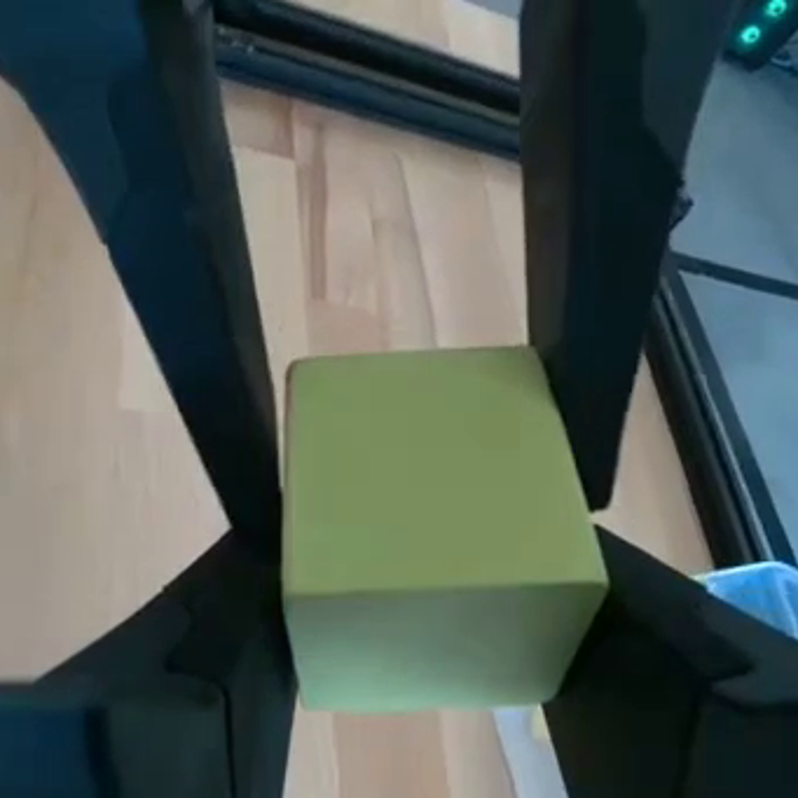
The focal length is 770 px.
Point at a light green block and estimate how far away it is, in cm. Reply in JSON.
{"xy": [443, 560], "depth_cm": 7.3}
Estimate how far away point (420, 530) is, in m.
0.075
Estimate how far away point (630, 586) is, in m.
0.078
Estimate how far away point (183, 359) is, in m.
0.084
